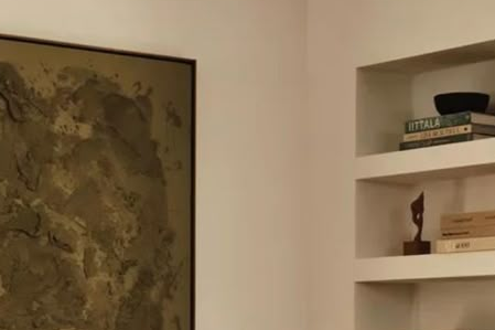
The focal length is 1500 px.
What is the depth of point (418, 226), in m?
4.854
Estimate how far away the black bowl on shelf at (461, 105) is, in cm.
458.6
